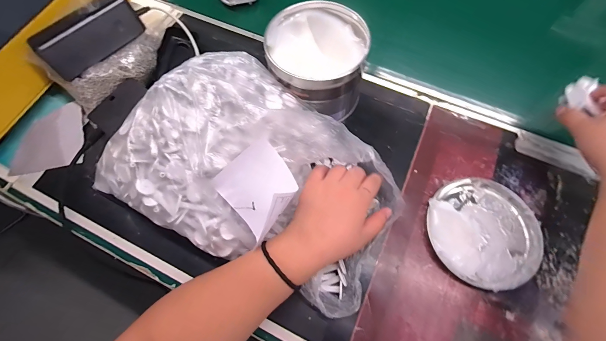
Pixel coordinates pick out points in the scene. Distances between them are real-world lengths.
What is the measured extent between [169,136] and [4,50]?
10.82 inches

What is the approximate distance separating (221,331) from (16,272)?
1.377m

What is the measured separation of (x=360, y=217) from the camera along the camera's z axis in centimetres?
30.5

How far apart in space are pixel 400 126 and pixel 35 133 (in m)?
0.525

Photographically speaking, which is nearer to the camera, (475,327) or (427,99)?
(475,327)

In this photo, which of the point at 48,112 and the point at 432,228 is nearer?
the point at 432,228

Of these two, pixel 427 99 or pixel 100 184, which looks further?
pixel 427 99

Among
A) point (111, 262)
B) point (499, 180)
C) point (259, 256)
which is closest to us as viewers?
point (259, 256)

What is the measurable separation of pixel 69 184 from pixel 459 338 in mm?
508

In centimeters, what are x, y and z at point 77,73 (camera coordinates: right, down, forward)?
(-29.9, -12.9, 38.8)

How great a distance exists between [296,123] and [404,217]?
7.05 inches

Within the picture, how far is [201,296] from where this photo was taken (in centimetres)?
28.9

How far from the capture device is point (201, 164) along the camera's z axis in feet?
0.949

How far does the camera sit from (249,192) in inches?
12.24

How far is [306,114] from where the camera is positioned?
329 mm

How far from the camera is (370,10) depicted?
717 millimetres

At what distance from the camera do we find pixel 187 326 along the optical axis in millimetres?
278

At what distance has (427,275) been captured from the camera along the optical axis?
34.0cm

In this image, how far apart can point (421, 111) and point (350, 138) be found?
0.166 metres

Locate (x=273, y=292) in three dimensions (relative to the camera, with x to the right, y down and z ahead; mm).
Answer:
(-30, 124, 296)

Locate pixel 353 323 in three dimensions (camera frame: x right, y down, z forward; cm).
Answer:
(5.7, 17.0, 32.5)

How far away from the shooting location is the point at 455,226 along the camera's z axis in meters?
0.337

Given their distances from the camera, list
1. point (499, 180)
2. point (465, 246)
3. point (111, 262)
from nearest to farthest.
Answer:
point (465, 246) → point (499, 180) → point (111, 262)
